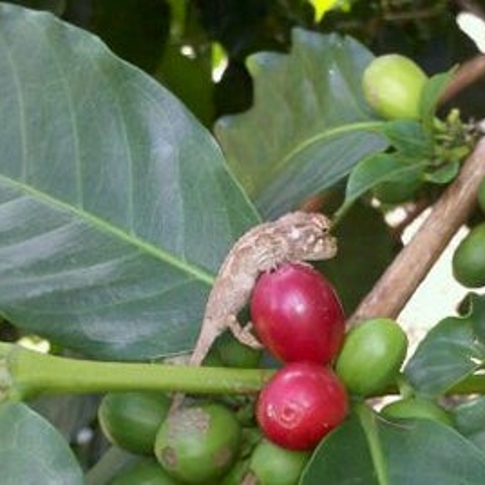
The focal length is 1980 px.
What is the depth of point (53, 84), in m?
0.412
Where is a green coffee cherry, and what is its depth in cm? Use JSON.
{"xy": [371, 357], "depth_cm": 36.4}
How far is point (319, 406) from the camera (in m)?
0.356
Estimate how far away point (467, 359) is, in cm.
37.8
